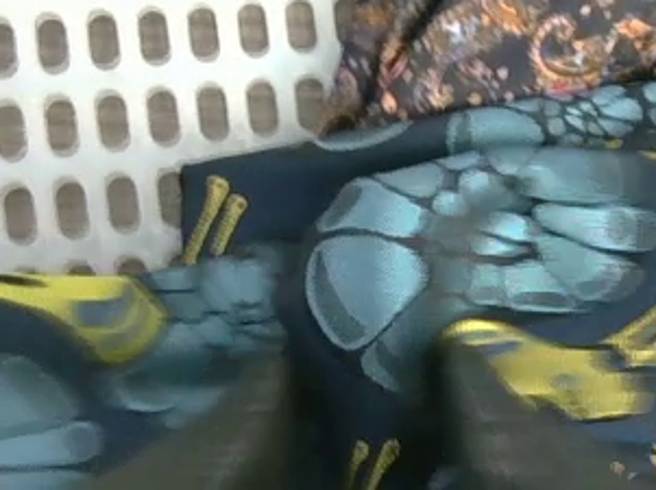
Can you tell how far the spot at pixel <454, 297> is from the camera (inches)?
About 5.1 inches.
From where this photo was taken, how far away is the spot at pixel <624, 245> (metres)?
Somewhere near 0.131 metres.
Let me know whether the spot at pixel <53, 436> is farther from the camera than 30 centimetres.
No.
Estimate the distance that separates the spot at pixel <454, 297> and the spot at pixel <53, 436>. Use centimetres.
I'd say 6.7 centimetres.
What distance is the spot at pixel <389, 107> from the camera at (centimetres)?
That's 15.4 centimetres.
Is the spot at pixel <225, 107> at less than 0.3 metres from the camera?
Yes.
